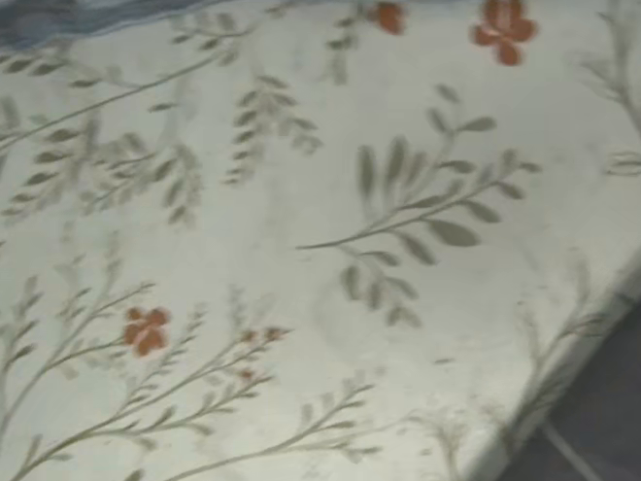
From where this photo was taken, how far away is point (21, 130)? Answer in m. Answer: 0.236 m
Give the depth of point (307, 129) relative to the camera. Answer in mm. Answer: 197 mm
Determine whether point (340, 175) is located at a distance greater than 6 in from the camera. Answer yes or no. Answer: yes
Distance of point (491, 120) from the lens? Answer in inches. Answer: 6.9 in
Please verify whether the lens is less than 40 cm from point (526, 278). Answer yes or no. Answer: yes
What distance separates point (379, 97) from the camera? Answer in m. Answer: 0.189 m
